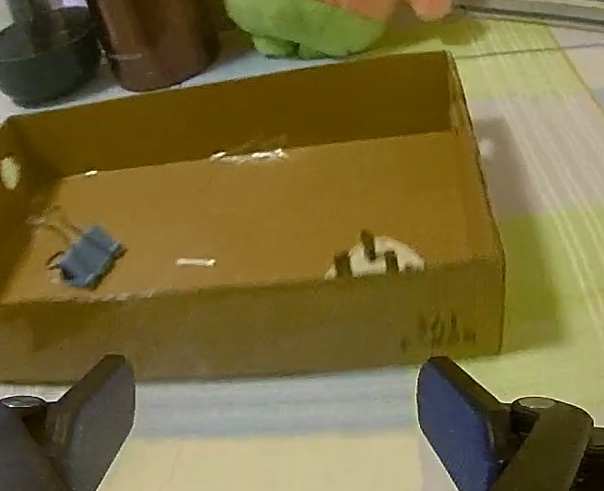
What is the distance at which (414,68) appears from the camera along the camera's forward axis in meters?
0.461

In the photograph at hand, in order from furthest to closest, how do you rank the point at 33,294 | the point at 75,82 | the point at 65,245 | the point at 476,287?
the point at 75,82 > the point at 65,245 > the point at 33,294 > the point at 476,287

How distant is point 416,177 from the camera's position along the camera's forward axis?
1.501 feet

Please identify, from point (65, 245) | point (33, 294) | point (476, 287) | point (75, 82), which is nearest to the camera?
point (476, 287)

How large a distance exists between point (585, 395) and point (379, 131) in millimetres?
254

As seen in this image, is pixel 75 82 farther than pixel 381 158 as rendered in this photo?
Yes

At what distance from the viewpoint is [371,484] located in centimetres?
29.5

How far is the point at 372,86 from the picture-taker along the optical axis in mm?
472

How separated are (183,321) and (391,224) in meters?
0.158

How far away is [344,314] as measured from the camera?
0.317 m

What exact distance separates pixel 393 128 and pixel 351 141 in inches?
1.25

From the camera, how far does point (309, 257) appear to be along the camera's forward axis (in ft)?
1.372

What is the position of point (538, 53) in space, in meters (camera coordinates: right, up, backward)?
(0.201, 0.160, -0.555)

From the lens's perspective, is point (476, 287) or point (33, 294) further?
point (33, 294)

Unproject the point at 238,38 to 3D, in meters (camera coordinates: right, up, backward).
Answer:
(-0.063, 0.207, -0.681)

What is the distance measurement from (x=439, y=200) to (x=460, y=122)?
2.08 inches

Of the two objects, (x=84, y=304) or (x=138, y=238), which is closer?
(x=84, y=304)

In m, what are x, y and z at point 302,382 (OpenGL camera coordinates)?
(0.001, -0.068, -0.347)

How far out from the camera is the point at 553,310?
1.151 feet

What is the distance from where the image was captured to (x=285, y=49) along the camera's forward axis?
62.1 cm

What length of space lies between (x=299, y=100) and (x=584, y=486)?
42.1cm

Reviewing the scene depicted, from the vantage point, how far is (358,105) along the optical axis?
48.2 centimetres

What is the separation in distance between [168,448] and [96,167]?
0.894 ft
